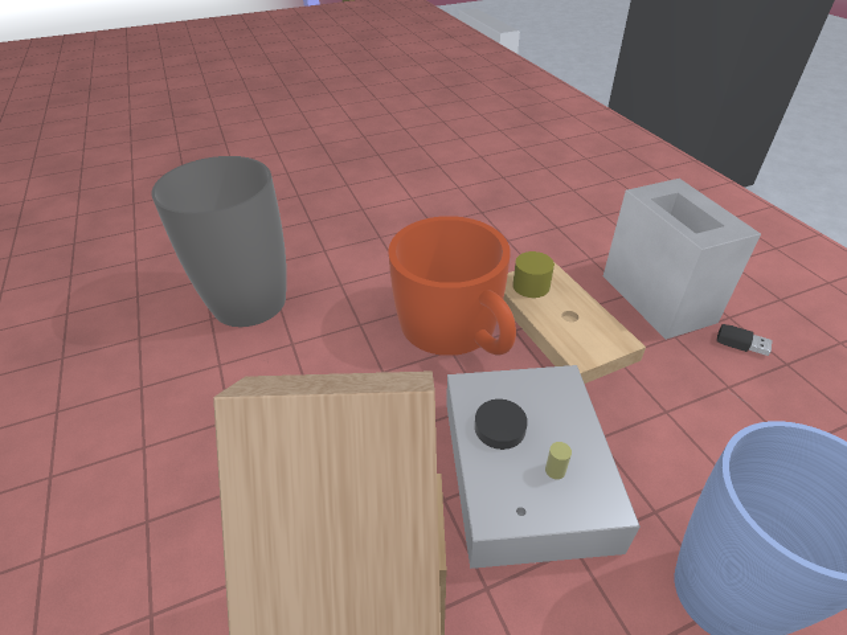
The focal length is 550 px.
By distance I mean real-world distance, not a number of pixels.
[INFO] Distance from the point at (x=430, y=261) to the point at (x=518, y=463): 17.1 cm
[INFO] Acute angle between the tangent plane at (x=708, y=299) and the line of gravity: 0 deg
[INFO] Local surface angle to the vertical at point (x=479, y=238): 1 deg
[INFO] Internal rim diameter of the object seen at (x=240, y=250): 6.8 cm
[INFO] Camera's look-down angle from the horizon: 43 deg
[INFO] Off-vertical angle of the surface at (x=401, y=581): 37 deg
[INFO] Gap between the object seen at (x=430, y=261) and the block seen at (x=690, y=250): 9.3 cm
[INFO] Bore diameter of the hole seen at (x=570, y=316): 1.1 cm
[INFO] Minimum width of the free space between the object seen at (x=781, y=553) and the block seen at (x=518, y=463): 1.8 cm
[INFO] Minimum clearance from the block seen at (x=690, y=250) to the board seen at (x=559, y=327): 2.8 cm
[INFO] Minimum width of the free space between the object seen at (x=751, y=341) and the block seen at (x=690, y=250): 0.7 cm
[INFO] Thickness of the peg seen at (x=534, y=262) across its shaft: 2.7 cm
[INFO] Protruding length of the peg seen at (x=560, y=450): 1.7 cm
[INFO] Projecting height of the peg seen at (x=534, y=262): 2.1 cm
